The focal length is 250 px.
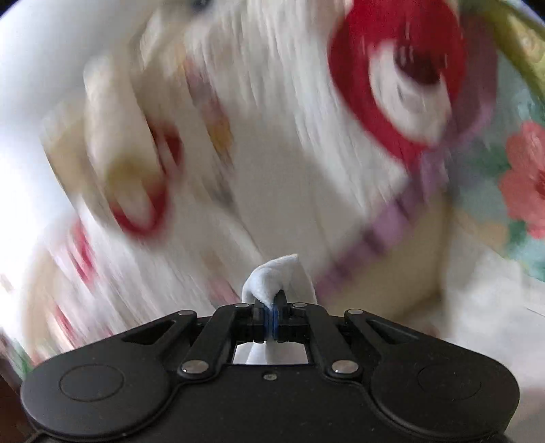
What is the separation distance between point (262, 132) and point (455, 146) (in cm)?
23.4

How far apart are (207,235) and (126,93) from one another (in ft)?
0.81

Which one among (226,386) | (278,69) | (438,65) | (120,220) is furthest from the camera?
(120,220)

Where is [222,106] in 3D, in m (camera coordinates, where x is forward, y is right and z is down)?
(0.314, -0.063, -0.178)

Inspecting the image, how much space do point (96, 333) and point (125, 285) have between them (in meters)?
0.35

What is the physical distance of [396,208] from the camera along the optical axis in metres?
0.25

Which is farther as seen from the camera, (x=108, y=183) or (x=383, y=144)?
(x=108, y=183)

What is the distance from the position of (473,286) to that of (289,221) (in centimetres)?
27.7

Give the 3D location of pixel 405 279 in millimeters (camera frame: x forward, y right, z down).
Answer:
(325, 198, 63)

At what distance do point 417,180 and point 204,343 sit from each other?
0.838ft

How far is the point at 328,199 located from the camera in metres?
0.30

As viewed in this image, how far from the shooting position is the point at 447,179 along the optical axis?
9.31 inches

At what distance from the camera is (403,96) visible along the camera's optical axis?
0.20 meters

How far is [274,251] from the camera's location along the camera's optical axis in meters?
0.35

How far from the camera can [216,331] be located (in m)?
0.08

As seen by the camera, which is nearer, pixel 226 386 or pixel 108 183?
pixel 226 386

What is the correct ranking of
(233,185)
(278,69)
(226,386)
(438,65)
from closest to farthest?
1. (226,386)
2. (438,65)
3. (278,69)
4. (233,185)

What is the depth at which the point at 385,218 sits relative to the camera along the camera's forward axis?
10.30 inches

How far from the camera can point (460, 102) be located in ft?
0.58

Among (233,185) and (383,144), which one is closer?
(383,144)

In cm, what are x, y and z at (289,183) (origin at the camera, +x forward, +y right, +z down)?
(31.4, 2.7, -6.5)

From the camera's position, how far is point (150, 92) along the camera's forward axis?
0.33m

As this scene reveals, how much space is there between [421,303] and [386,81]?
0.32m
